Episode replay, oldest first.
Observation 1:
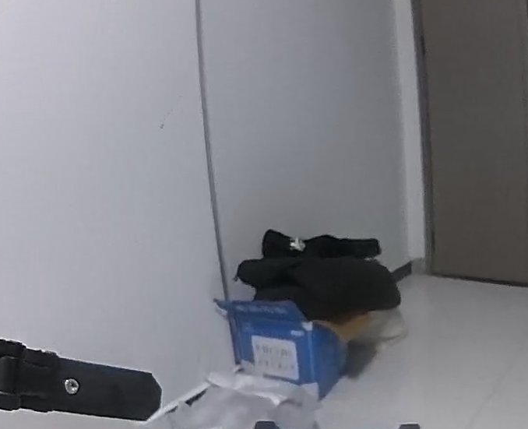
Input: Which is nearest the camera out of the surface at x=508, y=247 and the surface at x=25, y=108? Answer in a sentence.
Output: The closer one is the surface at x=25, y=108.
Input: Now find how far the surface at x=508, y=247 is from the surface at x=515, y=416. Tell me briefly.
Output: approx 132 cm
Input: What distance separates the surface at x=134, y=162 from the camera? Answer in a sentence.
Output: I'd say 123 cm.
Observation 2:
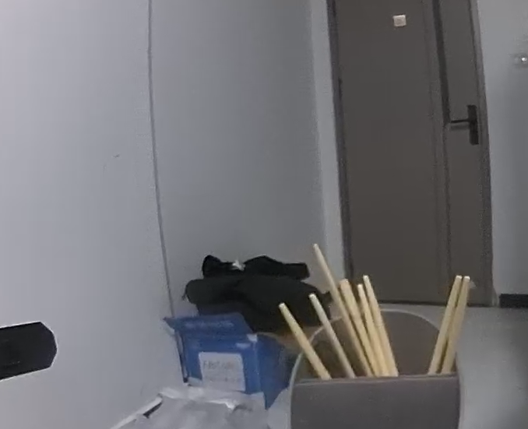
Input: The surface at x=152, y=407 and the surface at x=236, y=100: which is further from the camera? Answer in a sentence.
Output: That would be the surface at x=236, y=100.
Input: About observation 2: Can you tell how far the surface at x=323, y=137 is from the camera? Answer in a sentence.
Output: I'd say 273 cm.
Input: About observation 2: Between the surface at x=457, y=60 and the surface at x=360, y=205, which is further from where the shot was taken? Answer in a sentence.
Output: That would be the surface at x=360, y=205.
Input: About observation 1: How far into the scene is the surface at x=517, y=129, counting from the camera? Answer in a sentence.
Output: The depth is 211 cm.
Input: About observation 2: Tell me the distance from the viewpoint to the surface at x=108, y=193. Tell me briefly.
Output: Somewhere near 134 cm.
